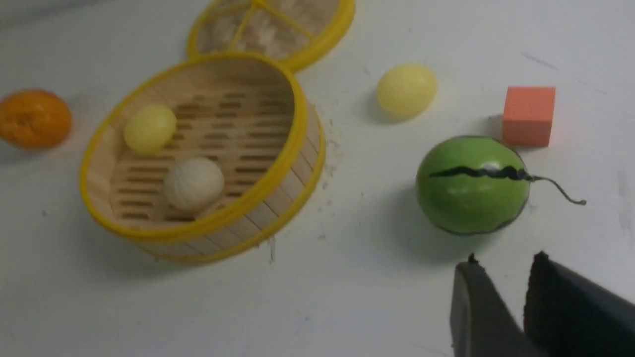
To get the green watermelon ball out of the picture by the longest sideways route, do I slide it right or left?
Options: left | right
left
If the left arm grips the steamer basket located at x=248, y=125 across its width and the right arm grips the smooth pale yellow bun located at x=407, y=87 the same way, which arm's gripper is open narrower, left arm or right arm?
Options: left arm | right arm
right arm
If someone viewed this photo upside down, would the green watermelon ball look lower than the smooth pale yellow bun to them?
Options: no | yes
no
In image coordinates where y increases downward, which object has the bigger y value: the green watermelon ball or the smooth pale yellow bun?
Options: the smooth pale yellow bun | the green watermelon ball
the green watermelon ball
